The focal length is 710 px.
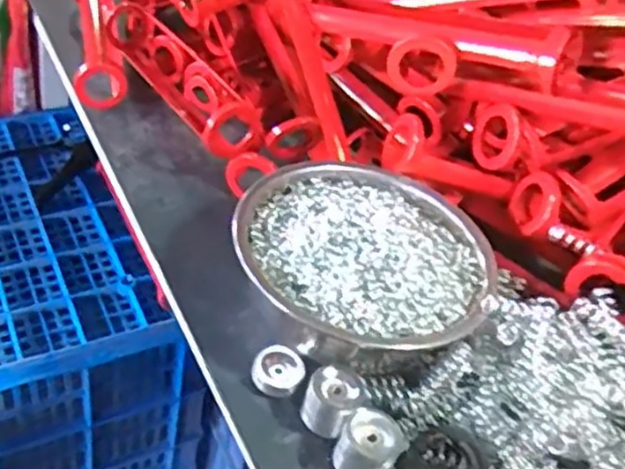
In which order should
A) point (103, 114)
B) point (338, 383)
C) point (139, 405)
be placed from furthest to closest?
point (139, 405), point (103, 114), point (338, 383)

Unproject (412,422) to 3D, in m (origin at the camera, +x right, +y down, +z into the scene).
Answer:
(0.065, 0.126, 0.499)

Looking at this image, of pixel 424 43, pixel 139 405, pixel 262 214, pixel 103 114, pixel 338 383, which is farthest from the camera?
pixel 139 405

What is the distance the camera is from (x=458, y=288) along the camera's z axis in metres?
0.517

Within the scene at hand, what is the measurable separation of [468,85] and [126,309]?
0.423 meters

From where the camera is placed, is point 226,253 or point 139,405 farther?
point 139,405

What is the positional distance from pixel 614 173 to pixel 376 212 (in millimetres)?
213

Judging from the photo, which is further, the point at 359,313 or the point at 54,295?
the point at 54,295

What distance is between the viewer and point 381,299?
1.616ft

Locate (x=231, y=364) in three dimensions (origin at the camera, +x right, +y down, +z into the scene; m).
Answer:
(-0.060, 0.095, 0.519)

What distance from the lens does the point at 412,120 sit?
605 mm

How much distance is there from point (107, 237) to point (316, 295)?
1.440 ft

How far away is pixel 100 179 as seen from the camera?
35.88 inches

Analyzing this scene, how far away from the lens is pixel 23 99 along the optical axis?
999mm

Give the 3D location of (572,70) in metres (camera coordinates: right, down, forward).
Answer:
(0.198, -0.128, 0.592)

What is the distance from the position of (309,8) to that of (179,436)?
566 mm

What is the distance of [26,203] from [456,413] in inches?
24.48

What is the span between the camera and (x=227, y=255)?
1.926 feet

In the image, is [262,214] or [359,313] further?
[262,214]

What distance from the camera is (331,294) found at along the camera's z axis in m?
0.488

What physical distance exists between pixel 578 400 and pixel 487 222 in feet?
0.737

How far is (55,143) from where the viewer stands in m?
0.949

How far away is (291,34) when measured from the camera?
0.672 m
